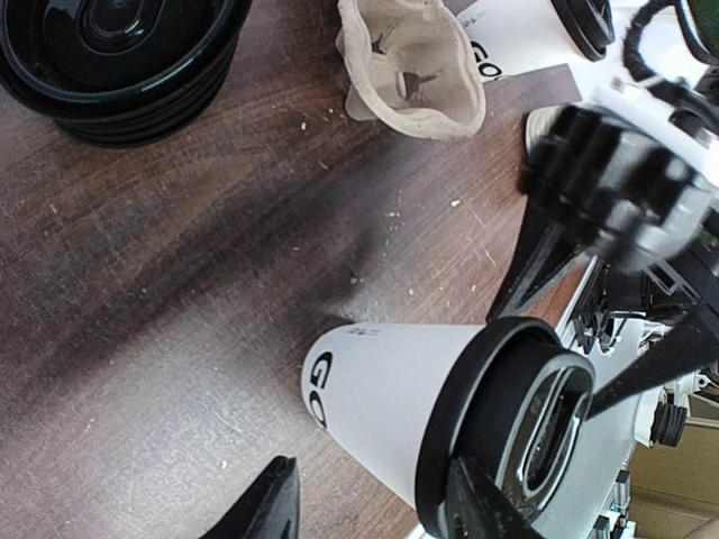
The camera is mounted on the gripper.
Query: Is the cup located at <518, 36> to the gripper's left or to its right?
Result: Right
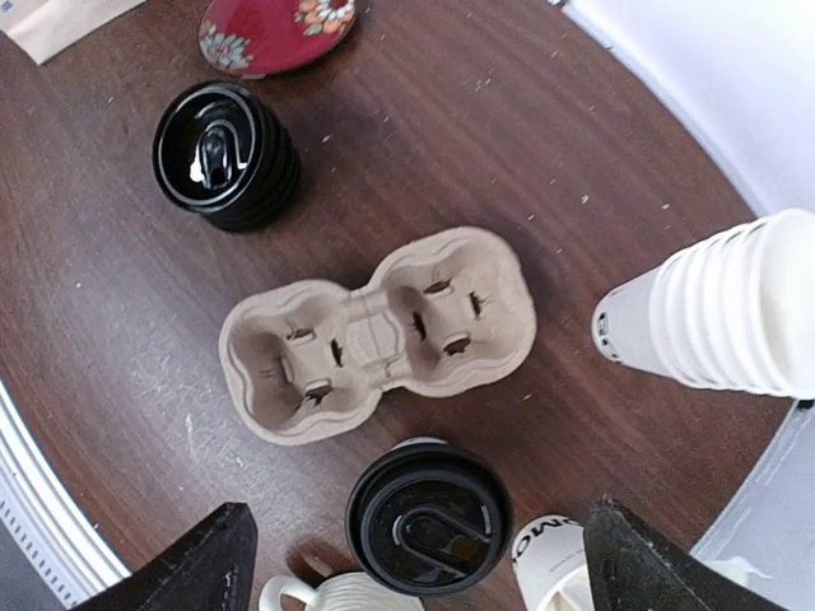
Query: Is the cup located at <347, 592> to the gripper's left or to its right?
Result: Left
